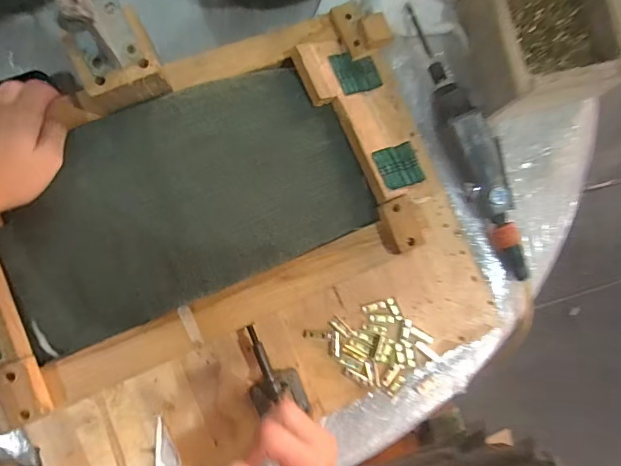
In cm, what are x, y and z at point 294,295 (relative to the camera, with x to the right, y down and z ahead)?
(-1.7, 6.9, 45.7)

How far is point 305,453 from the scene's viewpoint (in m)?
0.326

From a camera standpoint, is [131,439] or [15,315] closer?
[15,315]

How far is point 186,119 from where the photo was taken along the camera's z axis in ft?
1.419

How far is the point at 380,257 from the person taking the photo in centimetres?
46.1

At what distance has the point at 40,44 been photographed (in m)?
0.502

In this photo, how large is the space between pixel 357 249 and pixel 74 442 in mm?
367

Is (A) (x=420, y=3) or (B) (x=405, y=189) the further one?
(A) (x=420, y=3)

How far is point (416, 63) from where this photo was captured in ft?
1.752

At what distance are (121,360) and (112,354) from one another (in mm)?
11

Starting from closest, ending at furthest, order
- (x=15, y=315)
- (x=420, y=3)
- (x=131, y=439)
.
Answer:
(x=15, y=315), (x=131, y=439), (x=420, y=3)

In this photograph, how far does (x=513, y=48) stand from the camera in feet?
1.576

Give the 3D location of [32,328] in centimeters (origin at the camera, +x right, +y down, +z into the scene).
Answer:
(-27.2, 9.4, 41.8)

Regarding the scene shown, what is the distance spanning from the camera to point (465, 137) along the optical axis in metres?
0.496

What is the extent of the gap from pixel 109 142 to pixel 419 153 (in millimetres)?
345

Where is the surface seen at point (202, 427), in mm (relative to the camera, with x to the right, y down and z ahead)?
(-120, 216, 461)

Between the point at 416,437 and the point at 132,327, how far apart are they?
1008 mm

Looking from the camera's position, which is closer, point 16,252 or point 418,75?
point 16,252

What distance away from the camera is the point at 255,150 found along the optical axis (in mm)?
440

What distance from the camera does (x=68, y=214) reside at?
0.421 meters

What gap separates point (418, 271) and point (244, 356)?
0.228 metres

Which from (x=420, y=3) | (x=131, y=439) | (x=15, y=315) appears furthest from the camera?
(x=420, y=3)

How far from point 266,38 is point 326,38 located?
0.067 m
